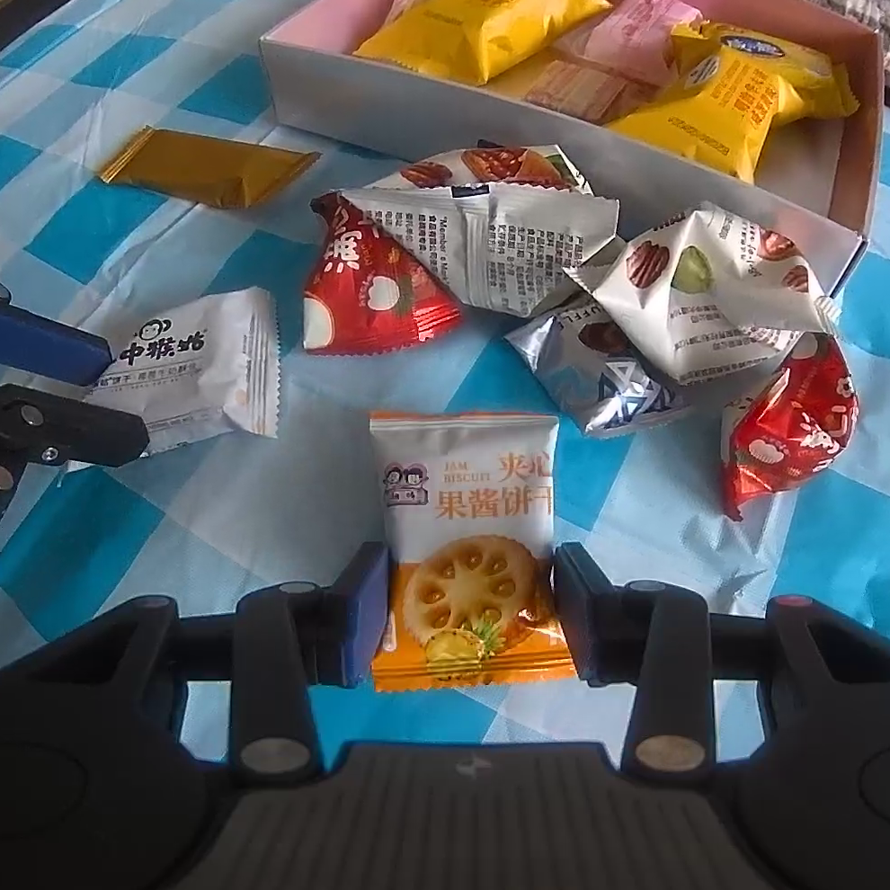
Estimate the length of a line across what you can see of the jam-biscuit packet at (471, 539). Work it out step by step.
Actual size: about 6.3 cm
Opposite edges: (470, 413), (473, 684)
Size in pixels = sqrt((473 - 470)^2 + (684 - 413)^2) = 271 px
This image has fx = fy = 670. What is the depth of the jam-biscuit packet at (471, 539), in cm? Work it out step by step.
Depth = focal length * actual size / size in pixels = 670 * 6.3 / 271 = 15.6 cm
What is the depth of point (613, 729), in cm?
15.6
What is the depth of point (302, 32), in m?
0.266
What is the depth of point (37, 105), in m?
0.317
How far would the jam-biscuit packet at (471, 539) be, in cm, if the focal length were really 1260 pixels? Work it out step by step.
Depth = focal length * actual size / size in pixels = 1260 * 6.3 / 271 = 29.3 cm
